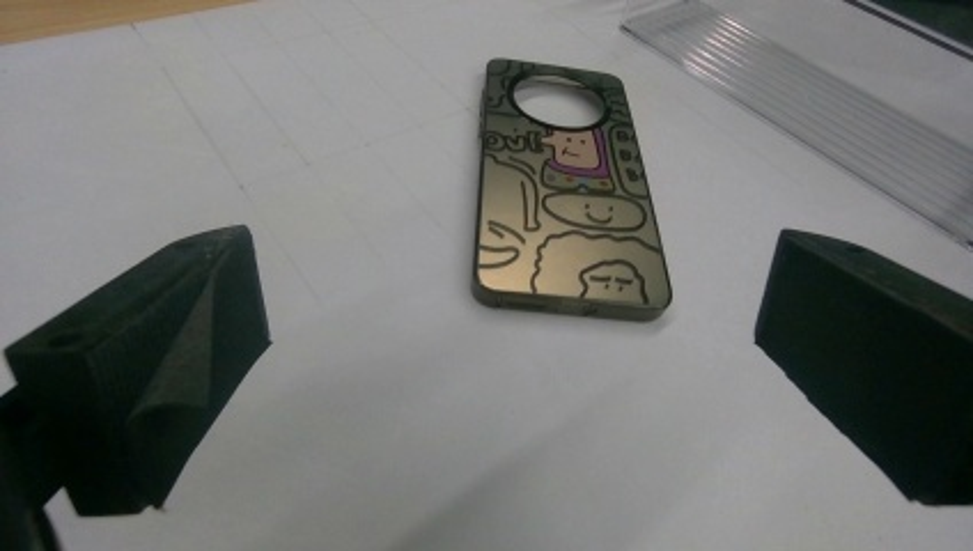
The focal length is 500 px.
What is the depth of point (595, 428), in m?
0.168
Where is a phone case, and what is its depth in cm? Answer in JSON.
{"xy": [567, 200], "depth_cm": 21.8}
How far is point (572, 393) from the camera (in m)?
0.175
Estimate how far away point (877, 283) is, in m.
0.065
